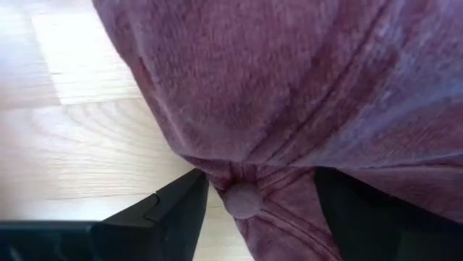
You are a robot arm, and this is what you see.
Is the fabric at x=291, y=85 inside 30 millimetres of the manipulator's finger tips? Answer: No.
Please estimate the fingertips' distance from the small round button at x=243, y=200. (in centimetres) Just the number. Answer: 1.7
